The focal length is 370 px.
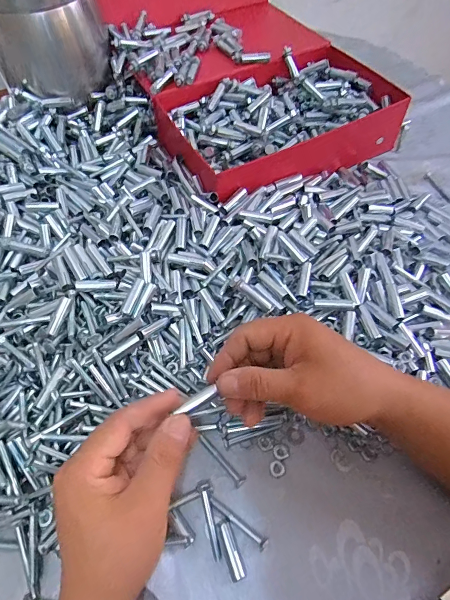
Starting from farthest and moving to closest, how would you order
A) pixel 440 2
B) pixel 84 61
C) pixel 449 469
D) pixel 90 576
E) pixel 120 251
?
1. pixel 440 2
2. pixel 84 61
3. pixel 120 251
4. pixel 449 469
5. pixel 90 576

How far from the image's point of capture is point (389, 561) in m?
0.29

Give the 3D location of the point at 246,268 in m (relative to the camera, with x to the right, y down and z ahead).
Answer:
(0.023, -0.034, 0.401)

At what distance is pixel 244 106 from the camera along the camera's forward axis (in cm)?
52.2

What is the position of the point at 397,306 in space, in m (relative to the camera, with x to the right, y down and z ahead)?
(0.173, 0.007, 0.376)

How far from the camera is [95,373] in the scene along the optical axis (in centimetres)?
34.9

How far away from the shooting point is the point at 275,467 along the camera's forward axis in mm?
327

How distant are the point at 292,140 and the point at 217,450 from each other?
0.42 metres

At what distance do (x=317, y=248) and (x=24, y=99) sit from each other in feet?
1.49

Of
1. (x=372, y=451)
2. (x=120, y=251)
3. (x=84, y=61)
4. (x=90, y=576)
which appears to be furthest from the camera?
(x=84, y=61)

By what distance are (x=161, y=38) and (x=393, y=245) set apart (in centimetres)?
45.7

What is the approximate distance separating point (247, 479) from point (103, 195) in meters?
0.37

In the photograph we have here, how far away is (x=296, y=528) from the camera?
0.31 metres

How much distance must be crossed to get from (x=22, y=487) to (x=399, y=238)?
0.45m

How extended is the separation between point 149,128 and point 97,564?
524 mm

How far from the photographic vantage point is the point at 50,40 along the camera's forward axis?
501 mm

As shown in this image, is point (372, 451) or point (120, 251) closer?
point (372, 451)

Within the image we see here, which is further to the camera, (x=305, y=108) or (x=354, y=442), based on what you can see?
(x=305, y=108)

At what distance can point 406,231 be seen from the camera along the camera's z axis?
0.45 meters

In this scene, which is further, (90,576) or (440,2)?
(440,2)

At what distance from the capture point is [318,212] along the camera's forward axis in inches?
17.59

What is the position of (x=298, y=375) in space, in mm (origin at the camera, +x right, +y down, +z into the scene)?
(52, 53, 262)

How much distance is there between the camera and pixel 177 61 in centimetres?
52.7
